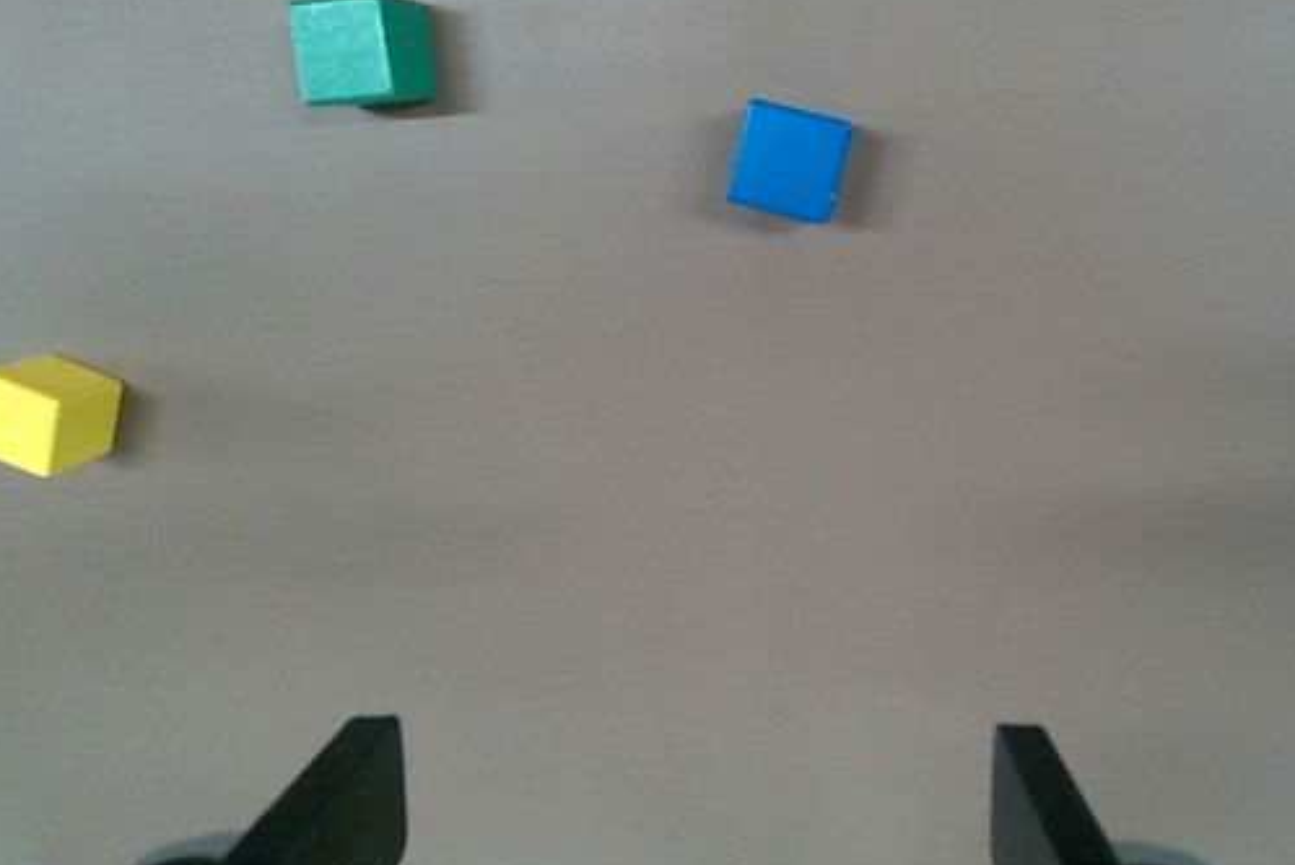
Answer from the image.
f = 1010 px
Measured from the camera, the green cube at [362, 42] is 48.8 cm away.
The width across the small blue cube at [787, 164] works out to 5.0 cm.
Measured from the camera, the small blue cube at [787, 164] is 47.6 cm away.
